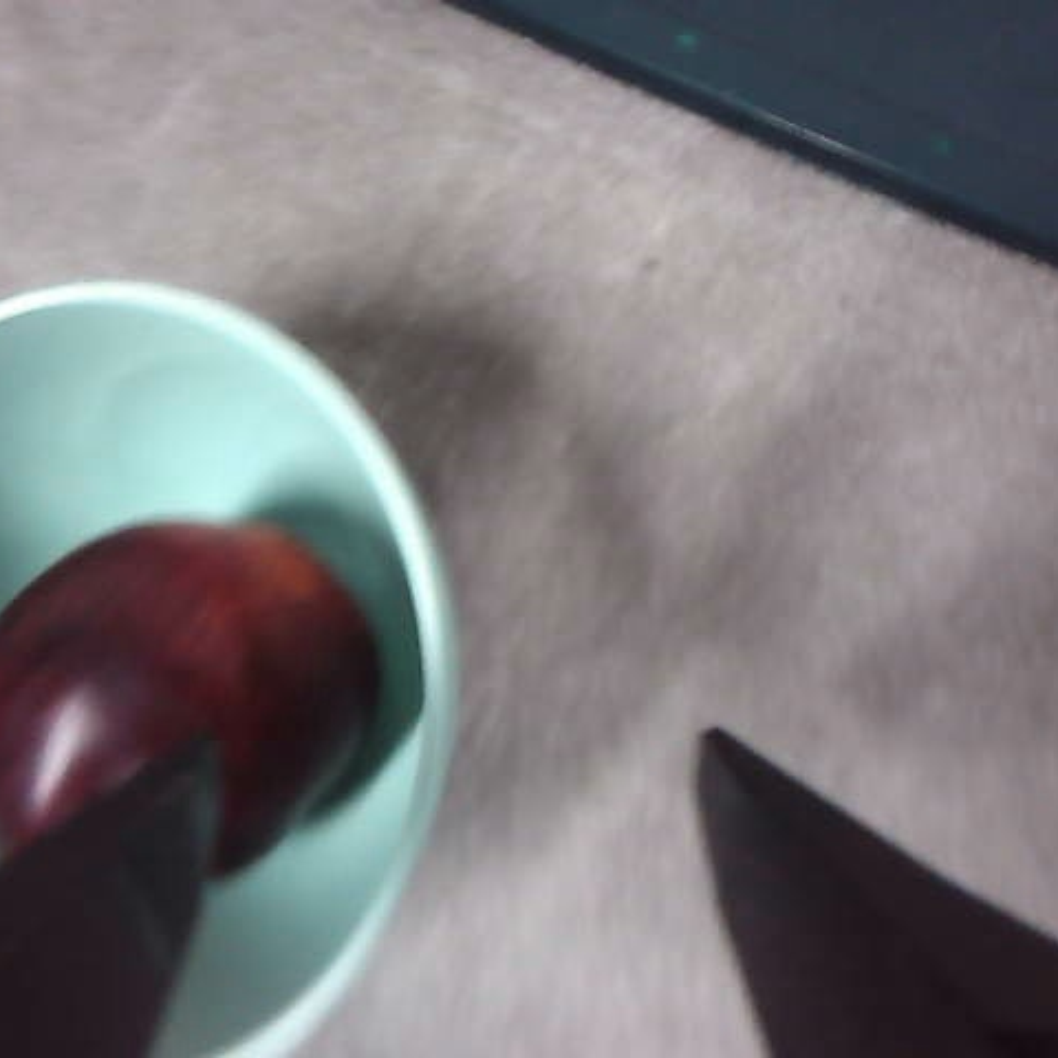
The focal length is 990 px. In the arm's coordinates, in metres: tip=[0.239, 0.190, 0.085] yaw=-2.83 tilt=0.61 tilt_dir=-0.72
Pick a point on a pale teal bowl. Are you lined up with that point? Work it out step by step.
Pale teal bowl: at (71, 413)
Where the gripper would land if lowered straight down: (569, 736)
Offset right in the image ≈ -0.089 m
Offset up in the image ≈ 0.059 m
Image right, in the arm's axes = (cos(yaw), sin(yaw)) = (cos(-2.83), sin(-2.83)) = (-0.952, -0.307)
Image up, in the arm's axes = (-sin(yaw), cos(yaw)) = (0.307, -0.952)
Move = offset right × image right + offset up × image up = -0.089 × (-0.952, -0.307) + 0.059 × (0.307, -0.952) = (0.103, -0.029) m
Goal = tip + move = (0.239, 0.190) + (0.103, -0.029) = (0.342, 0.161) m
Distance to move = √(0.103² + (-0.029)²) = 0.107 m
Lined up (within 0.02 m)? 0.107 ≥ 0.02, so no
